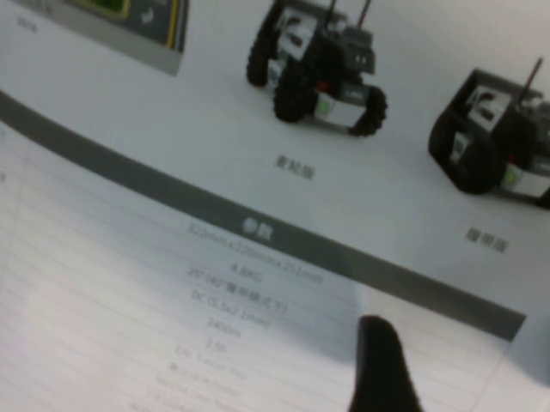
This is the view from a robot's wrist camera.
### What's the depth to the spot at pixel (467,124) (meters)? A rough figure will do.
0.11 m

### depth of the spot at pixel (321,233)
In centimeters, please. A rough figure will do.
12 cm

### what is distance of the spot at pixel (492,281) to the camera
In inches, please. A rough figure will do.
5 in

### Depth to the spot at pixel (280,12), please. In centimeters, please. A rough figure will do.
12 cm

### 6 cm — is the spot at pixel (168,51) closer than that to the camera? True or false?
false

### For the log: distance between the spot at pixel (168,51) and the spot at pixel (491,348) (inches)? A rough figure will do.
4 in

